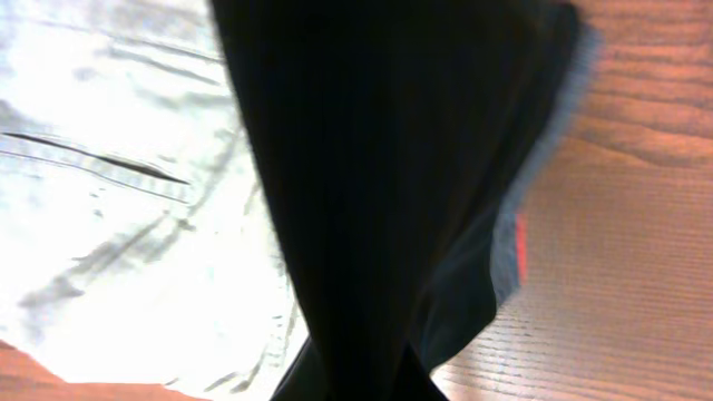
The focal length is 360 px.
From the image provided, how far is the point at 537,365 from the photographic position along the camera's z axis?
0.266m

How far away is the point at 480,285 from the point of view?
25.1cm

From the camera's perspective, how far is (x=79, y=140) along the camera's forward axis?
218 millimetres

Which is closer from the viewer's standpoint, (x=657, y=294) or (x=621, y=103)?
(x=621, y=103)

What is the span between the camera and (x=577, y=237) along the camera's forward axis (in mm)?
240

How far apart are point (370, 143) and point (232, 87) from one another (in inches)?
3.15

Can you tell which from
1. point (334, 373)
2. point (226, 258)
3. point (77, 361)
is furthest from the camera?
point (77, 361)

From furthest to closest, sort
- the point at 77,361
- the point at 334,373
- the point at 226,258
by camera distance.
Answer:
the point at 77,361, the point at 226,258, the point at 334,373

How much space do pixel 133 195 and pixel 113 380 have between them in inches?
4.82

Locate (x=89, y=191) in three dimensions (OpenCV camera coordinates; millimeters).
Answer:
(-167, -6, 222)

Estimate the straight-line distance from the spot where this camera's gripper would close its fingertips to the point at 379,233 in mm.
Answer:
102

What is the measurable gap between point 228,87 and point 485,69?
14.8 centimetres

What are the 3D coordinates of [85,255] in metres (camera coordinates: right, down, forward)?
(-0.176, 0.035, 0.229)

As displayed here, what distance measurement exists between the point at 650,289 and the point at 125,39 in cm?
36.4

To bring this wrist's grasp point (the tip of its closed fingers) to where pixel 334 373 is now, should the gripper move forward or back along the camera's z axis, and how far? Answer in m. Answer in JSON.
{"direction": "back", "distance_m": 0.034}

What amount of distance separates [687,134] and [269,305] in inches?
10.73

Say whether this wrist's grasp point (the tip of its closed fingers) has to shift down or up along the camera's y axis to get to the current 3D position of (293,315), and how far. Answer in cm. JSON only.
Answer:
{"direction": "down", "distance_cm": 3.5}

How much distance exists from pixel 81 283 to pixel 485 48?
28.7cm

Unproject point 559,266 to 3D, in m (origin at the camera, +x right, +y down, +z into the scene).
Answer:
(0.137, 0.045, 0.246)

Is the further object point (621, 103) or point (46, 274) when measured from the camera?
point (46, 274)

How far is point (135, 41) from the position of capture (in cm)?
20.1

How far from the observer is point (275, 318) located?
0.216 m

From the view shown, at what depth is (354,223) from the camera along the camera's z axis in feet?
0.638

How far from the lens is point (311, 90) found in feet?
0.638

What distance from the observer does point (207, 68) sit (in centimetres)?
19.7

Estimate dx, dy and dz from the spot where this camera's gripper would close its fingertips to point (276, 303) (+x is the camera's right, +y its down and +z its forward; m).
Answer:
(-0.048, 0.027, 0.118)
